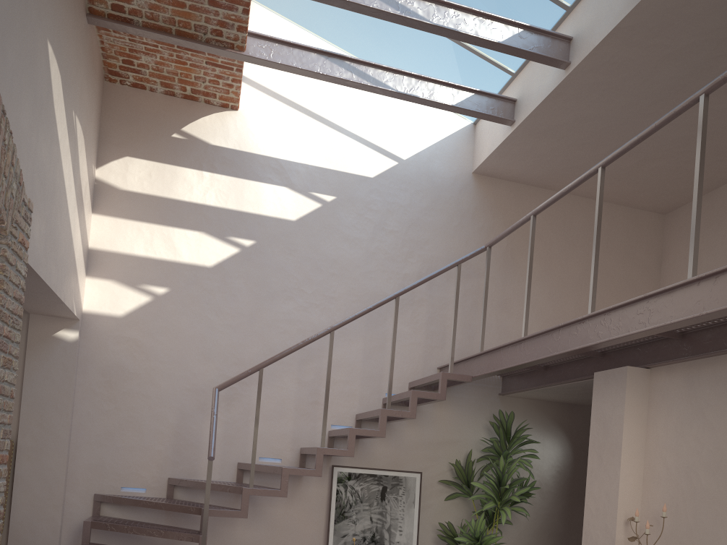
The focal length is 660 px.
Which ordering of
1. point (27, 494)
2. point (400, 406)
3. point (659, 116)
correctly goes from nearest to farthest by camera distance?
point (27, 494)
point (659, 116)
point (400, 406)

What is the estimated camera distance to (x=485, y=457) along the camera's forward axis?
602 centimetres

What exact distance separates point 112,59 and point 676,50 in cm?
448

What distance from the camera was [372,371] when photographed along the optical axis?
251 inches

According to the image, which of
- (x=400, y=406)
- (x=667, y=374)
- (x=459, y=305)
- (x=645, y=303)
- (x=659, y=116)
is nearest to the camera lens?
(x=645, y=303)

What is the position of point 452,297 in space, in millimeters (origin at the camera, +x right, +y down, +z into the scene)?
(902, 249, 6768)

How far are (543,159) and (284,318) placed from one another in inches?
115

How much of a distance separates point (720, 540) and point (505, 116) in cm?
409

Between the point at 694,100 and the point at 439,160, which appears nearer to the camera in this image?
the point at 694,100

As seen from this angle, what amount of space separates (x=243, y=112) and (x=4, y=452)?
13.1ft

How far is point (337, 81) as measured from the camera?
19.7 ft

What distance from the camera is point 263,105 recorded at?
677 centimetres

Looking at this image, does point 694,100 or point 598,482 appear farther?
point 598,482

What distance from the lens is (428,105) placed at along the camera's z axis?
20.3 feet

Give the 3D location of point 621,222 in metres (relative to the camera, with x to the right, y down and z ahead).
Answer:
(2.82, -0.53, 7.47)

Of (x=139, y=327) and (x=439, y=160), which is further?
(x=439, y=160)

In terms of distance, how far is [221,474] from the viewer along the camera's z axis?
5.77m

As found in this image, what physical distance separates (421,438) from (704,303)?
3.66m

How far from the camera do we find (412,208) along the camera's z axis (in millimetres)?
6894

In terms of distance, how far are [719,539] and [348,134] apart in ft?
16.2

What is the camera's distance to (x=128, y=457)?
5635 mm

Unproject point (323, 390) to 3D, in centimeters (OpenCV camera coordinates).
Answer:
(-39, 110, 620)

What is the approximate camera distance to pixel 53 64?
463cm
